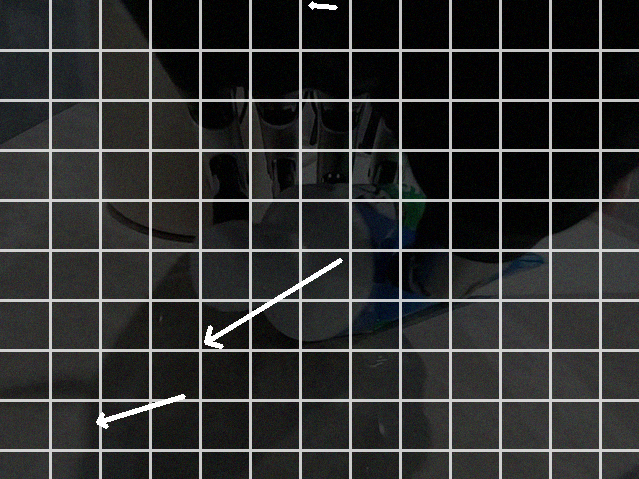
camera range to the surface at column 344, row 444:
12 cm
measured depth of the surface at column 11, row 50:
35 cm
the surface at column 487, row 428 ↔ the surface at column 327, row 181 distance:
14 cm
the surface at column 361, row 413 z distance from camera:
13 cm
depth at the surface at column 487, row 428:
14 cm
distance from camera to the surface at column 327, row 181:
16 cm
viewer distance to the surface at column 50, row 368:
12 cm
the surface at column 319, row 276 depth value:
10 cm
